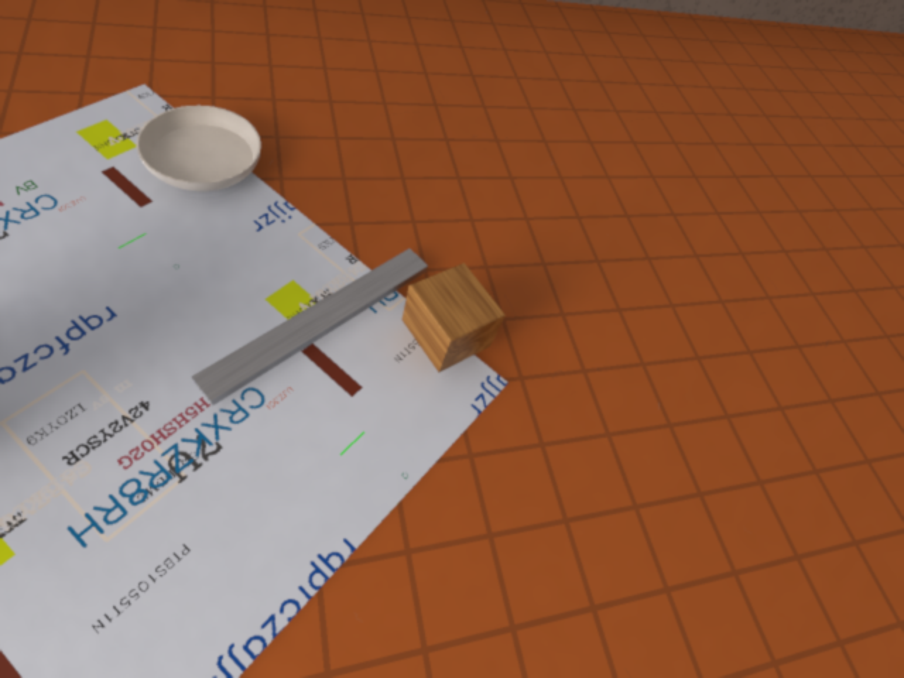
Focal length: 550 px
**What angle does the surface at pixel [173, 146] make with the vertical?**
90°

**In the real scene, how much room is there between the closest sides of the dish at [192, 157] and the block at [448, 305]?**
17 centimetres

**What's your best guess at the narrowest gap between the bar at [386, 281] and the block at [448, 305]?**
2 centimetres

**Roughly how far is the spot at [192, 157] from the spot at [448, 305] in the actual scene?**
26 centimetres

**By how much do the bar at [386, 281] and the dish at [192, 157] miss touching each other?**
13 centimetres

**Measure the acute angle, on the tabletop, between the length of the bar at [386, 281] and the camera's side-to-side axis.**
44°

